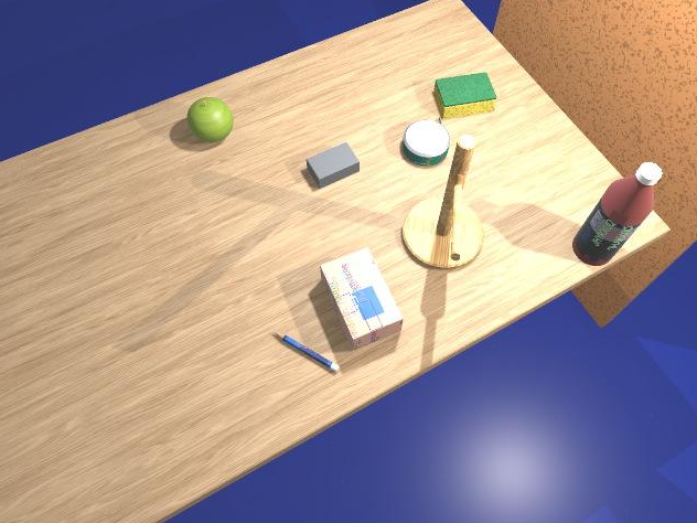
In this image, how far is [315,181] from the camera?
1.033 m

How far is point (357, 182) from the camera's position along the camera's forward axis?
103.9 centimetres

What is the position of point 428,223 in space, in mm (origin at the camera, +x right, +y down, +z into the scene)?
(136, -64, 983)

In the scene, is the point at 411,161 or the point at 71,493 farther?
the point at 411,161

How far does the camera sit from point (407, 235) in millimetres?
973

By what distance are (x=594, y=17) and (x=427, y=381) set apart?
96.4 centimetres

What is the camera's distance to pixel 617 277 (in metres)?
1.459

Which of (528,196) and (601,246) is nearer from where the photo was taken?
(601,246)

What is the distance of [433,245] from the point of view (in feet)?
3.161

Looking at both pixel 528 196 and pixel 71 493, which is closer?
pixel 71 493

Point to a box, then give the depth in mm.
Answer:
(361,298), 881 mm

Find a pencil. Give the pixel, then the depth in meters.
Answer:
[308, 352], 0.889 meters

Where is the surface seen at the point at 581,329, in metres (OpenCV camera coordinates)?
(0.663, 0.193, 1.632)

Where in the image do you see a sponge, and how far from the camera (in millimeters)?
(464, 95), 1076 millimeters

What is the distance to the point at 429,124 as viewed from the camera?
1053 mm

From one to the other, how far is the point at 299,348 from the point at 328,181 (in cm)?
30.4

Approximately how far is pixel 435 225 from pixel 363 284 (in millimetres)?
180

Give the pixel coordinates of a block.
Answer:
(333, 164)

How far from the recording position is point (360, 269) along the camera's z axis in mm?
902

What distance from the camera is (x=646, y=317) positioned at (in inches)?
64.77

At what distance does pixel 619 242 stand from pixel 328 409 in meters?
0.513
